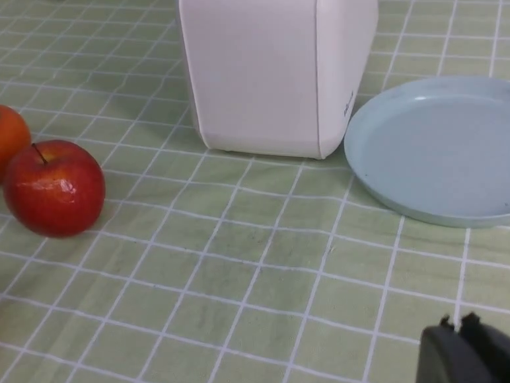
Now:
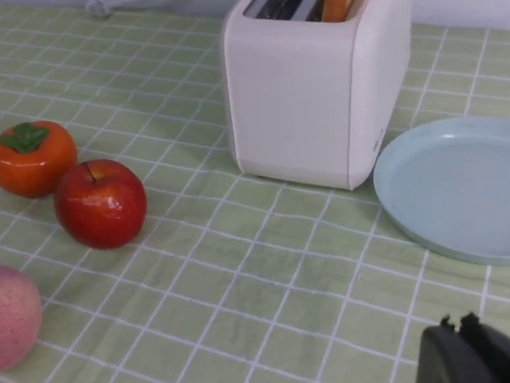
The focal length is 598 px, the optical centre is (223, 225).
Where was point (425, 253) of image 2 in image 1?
[401, 219]
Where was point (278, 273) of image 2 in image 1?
[247, 251]
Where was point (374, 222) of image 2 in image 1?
[346, 191]
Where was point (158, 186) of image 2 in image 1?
[119, 168]
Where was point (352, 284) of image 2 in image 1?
[325, 258]
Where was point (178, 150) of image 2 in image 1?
[139, 129]
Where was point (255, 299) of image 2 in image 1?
[223, 281]
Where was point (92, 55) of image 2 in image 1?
[47, 38]
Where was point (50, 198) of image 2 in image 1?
[1, 186]
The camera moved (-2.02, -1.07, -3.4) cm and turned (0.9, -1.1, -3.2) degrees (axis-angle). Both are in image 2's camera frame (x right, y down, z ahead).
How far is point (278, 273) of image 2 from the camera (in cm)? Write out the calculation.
Same point in image 1: (247, 251)
Lens distortion: small
With the camera's turn undone = (247, 251) rotated by (-0.9, 1.1, 3.2) degrees = (257, 262)
Parallax in x = 257 - 278 = -21 px
Pixels from centre = 257 - 223 = 34 px
Depth = (focal length * move right - pixels from centre * move ahead) / parallax = (598 * (-2.02) - 34 * (-3.4)) / (-21) = (-1207.96 - (-115.6)) / (-21) = -1092.36 / (-21) = 52.0 cm
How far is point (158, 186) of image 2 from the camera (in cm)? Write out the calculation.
Same point in image 1: (119, 168)
Lens distortion: small
With the camera's turn undone = (119, 168) rotated by (-0.9, 1.1, 3.2) degrees = (134, 172)
Parallax in x = 134 - 158 = -24 px
Pixels from centre = 134 - 223 = -89 px
Depth = (focal length * move right - pixels from centre * move ahead) / parallax = (598 * (-2.02) - (-89) * (-3.4)) / (-24) = (-1207.96 - 302.6) / (-24) = -1510.56 / (-24) = 62.9 cm
